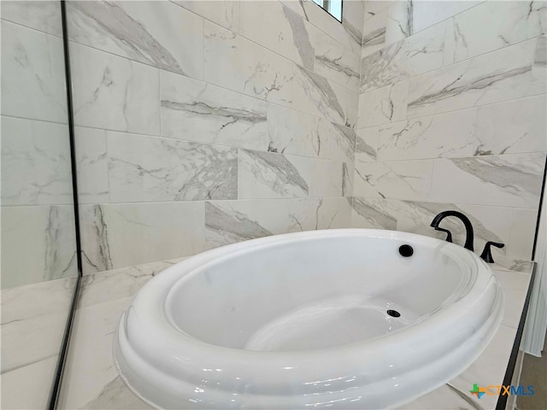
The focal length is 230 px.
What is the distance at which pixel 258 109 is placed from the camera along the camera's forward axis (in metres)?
1.09

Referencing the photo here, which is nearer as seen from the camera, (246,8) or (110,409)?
(110,409)

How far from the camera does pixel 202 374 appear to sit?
289mm

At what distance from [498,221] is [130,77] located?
160cm

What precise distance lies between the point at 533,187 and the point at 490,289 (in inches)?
28.7

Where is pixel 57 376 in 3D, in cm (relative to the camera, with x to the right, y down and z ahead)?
(-32, 25, 34)

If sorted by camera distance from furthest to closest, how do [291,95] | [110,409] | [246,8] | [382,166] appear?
[382,166] > [291,95] > [246,8] > [110,409]

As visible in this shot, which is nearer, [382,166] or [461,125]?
[461,125]

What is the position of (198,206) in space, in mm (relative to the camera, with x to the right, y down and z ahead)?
(-306, 5, 956)

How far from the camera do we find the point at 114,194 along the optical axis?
2.55 feet

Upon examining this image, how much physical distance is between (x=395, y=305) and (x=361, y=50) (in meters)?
1.57

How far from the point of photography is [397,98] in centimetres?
139

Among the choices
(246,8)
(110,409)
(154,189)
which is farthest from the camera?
(246,8)

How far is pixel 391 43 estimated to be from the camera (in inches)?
55.4

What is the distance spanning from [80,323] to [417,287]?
3.95 ft

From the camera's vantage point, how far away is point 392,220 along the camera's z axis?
1438 mm

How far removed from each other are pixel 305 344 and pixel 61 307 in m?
0.78

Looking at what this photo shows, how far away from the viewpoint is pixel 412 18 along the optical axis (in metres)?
1.30

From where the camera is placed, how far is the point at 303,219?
135cm

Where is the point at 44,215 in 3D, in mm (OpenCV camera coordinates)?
(-480, 22, 488)

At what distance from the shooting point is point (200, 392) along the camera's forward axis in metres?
0.28

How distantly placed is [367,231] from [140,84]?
116 cm

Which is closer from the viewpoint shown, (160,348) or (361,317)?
(160,348)
